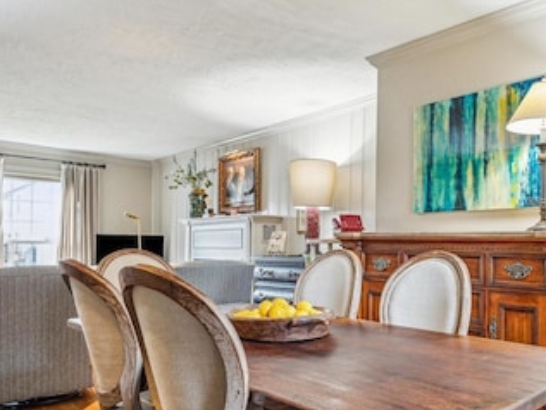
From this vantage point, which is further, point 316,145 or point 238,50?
point 316,145

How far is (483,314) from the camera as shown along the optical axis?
95.2 inches

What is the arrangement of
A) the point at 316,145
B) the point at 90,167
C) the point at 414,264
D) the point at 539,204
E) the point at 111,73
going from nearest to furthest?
the point at 414,264, the point at 539,204, the point at 111,73, the point at 316,145, the point at 90,167

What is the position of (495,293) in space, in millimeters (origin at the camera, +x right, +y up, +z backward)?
(1136, -448, -2388)

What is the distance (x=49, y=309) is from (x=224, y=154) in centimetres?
375

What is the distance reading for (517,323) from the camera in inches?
89.7

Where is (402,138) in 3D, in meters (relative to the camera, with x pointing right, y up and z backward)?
(0.95, 0.48, -3.63)

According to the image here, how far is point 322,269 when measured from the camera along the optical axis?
250cm

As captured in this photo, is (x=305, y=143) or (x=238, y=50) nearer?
(x=238, y=50)

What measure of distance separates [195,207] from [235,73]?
8.87 ft

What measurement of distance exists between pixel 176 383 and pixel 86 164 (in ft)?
24.7

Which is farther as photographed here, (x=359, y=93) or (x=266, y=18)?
(x=359, y=93)

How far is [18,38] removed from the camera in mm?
4031

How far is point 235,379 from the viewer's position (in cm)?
108

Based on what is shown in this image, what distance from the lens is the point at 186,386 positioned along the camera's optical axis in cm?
117

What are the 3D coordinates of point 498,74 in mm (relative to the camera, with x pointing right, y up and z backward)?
(1391, 805, -3004)

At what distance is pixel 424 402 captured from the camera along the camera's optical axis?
0.97m

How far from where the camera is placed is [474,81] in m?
3.14

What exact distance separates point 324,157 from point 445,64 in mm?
2120

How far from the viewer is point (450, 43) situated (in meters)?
3.32

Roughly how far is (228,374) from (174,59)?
3493 mm

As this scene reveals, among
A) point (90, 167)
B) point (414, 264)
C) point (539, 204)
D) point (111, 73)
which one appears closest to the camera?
point (414, 264)

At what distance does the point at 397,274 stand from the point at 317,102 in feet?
10.5
